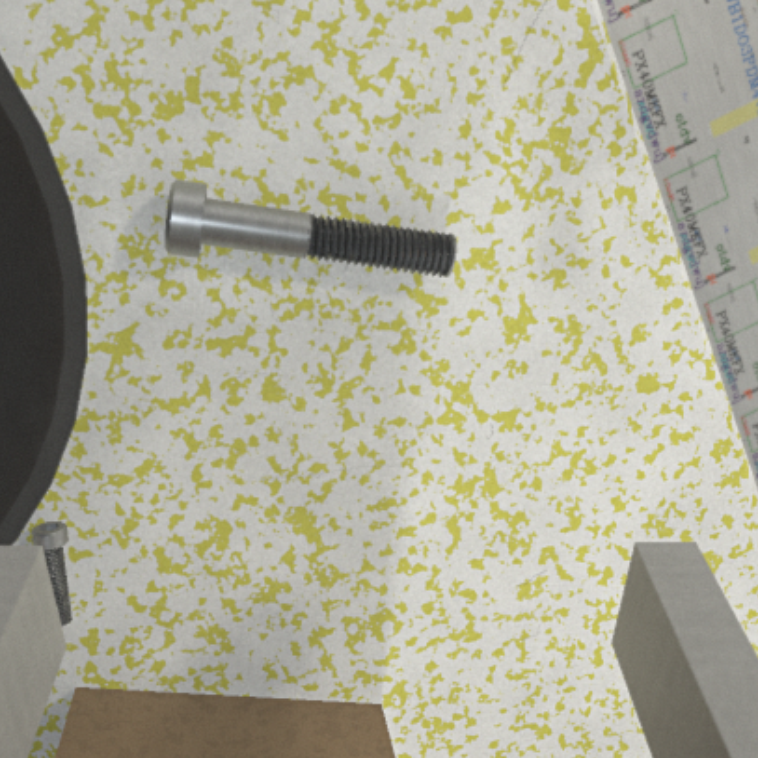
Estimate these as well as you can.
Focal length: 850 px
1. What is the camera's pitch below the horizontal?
72°
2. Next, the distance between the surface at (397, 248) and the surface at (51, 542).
8.2 centimeters
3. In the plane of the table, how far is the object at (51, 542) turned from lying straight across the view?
89°
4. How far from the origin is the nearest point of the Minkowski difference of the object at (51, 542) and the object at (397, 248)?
5.5 centimeters
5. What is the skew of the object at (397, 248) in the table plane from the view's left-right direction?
9°
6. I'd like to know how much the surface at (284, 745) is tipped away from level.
90°
